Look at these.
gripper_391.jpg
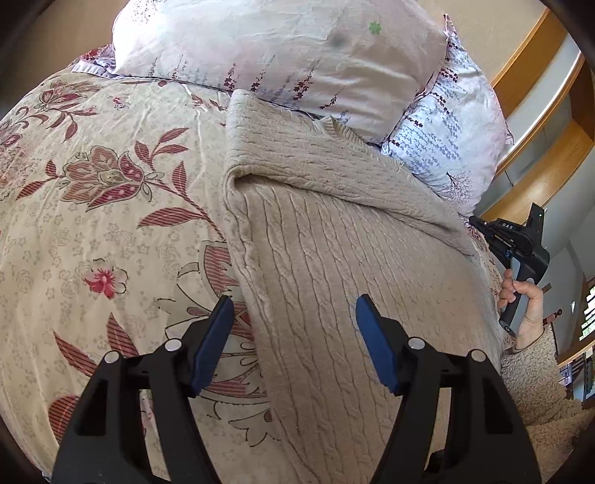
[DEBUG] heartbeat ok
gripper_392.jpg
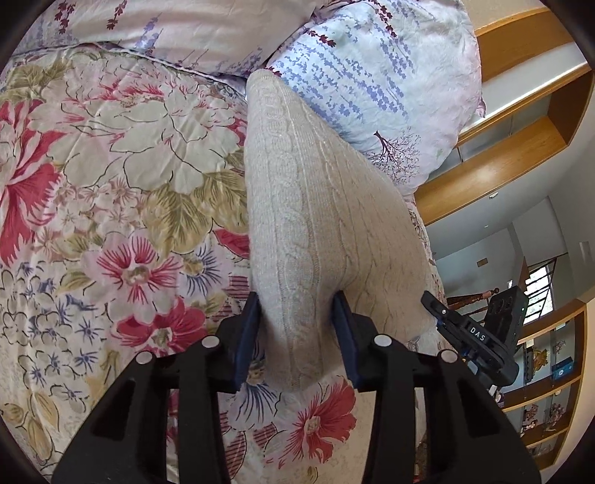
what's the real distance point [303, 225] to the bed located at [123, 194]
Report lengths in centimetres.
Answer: 9.2
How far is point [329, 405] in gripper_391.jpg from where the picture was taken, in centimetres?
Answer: 10.5
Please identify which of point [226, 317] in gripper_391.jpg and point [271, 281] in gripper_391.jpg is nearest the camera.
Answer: point [226, 317] in gripper_391.jpg
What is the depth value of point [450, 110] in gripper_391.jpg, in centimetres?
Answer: 34.7
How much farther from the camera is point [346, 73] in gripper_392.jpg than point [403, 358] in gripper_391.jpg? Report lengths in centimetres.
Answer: 12.1
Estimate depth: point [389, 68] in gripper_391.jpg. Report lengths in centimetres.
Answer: 26.6
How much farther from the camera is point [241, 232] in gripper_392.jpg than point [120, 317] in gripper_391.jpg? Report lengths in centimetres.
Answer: 4.5
